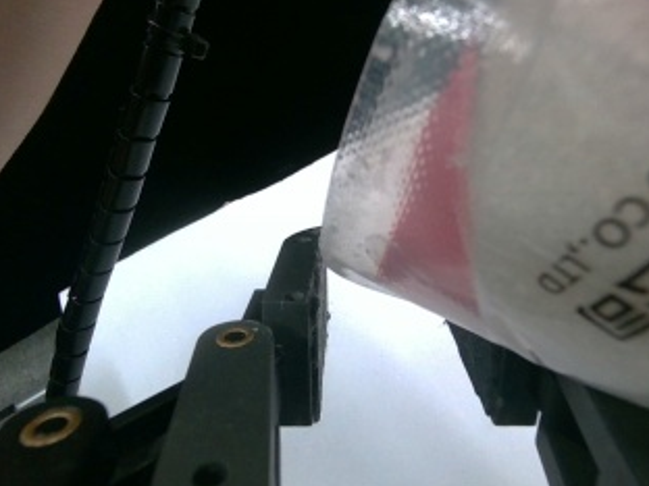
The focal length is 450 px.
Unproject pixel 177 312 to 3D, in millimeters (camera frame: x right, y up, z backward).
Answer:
(-108, -52, -344)

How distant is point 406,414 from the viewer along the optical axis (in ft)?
0.809

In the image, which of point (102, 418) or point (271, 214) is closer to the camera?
point (102, 418)

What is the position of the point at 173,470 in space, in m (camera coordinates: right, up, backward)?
(-0.017, -0.025, -0.051)

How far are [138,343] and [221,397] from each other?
30.0 cm

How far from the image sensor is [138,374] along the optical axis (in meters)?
0.313

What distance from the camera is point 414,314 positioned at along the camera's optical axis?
0.293 m

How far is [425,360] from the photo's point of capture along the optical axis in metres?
0.268

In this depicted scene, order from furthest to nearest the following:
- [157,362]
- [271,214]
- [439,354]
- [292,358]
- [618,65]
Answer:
[271,214] → [157,362] → [439,354] → [292,358] → [618,65]

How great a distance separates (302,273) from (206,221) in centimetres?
34.1

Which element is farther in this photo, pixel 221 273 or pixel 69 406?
pixel 221 273

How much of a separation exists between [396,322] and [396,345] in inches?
0.69

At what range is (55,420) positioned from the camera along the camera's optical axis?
6.4cm

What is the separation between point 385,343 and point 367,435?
2.29 inches

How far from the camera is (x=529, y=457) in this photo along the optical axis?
215 millimetres

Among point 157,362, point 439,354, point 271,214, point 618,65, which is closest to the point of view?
point 618,65

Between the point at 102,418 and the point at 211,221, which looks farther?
the point at 211,221

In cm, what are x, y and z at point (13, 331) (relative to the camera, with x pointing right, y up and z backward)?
(-75.6, -21.6, -114.5)

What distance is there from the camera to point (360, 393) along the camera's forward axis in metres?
0.263

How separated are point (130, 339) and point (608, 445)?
13.29 inches

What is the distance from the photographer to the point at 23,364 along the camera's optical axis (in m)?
1.211

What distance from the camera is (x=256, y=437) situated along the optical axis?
55mm

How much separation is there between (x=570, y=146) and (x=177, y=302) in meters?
0.335
